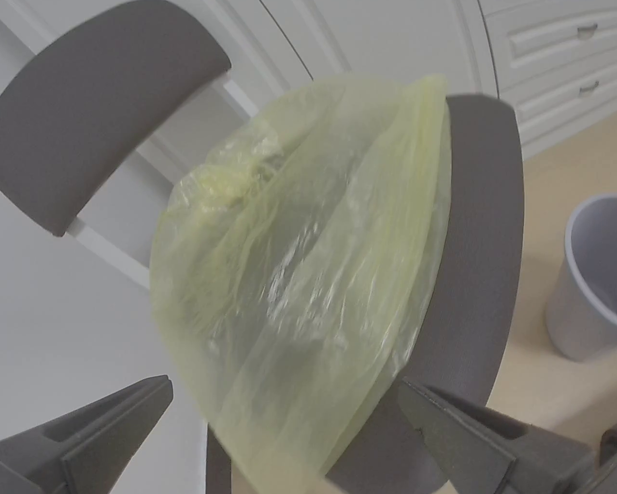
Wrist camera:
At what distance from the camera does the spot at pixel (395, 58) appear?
About 42.1 cm from the camera.
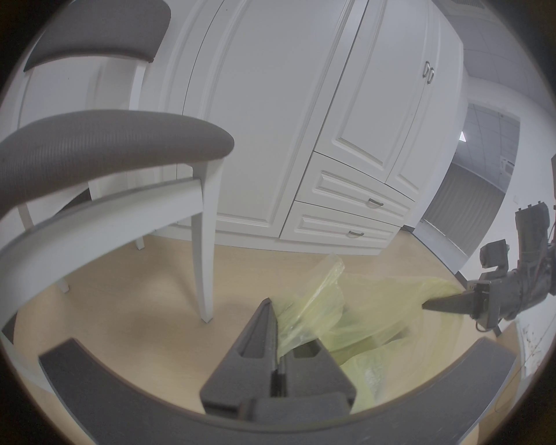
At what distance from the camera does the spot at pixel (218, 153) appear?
About 11.9 cm from the camera.
